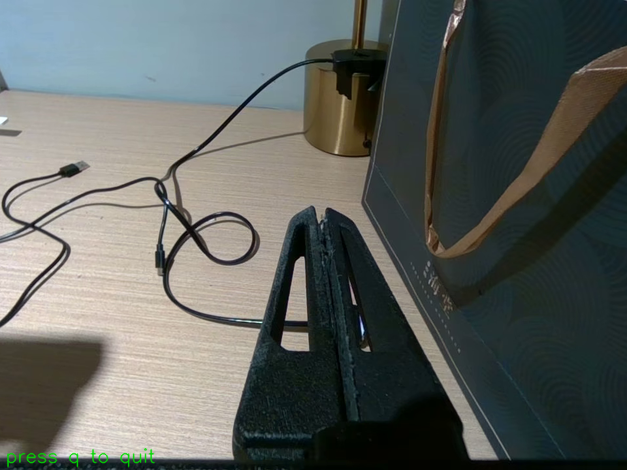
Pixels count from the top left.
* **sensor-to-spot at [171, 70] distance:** 600 mm
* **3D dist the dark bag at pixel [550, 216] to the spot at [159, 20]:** 540 mm
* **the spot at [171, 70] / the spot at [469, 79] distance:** 473 mm
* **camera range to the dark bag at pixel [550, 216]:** 219 mm
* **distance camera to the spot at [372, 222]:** 460 mm
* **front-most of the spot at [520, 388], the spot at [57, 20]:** The spot at [520, 388]
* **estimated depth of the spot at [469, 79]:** 264 mm
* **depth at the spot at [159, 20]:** 551 mm
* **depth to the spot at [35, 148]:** 516 mm
